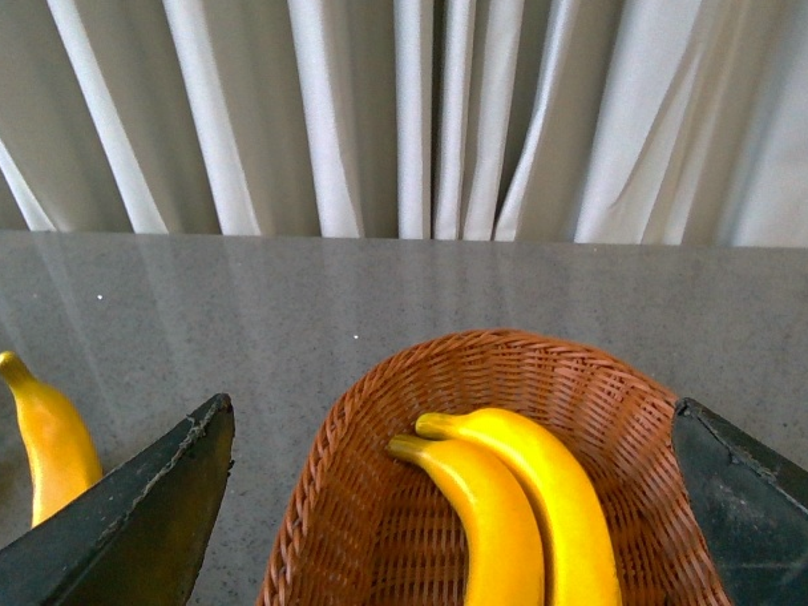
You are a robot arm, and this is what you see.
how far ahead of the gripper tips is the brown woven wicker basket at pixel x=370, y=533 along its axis approx. 123 mm
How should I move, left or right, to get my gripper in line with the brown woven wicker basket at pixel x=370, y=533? left
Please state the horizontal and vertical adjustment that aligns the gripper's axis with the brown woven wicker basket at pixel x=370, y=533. left by 32 mm, down by 209 mm
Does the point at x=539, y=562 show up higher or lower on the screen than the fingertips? lower
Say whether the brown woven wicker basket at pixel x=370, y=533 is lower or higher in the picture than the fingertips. lower
